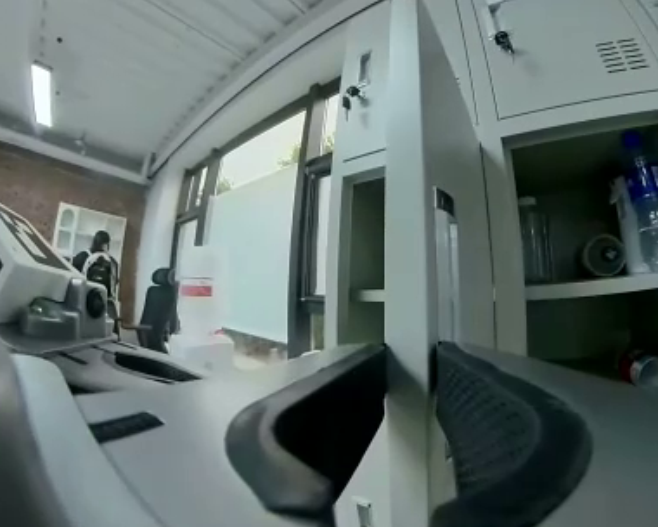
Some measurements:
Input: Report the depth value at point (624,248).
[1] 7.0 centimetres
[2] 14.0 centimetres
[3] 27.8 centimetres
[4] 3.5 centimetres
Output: 3
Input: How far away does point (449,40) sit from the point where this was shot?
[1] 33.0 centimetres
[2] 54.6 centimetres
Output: 1
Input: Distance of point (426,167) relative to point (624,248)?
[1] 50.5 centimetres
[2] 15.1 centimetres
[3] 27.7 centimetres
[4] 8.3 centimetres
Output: 1
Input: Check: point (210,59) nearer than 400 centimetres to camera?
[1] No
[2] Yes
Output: 2
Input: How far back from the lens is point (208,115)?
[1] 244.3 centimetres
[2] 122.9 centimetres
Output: 1
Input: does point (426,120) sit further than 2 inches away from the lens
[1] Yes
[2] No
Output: 1
